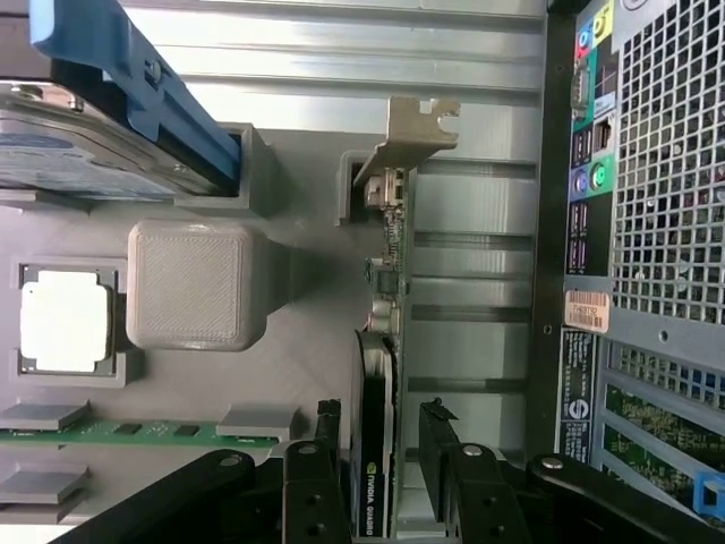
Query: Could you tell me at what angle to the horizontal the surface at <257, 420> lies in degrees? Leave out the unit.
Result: 86
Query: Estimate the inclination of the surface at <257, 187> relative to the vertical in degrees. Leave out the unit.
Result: 7
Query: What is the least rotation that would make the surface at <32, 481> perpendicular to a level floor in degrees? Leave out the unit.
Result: 5
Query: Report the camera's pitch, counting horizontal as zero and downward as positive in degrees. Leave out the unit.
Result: 86
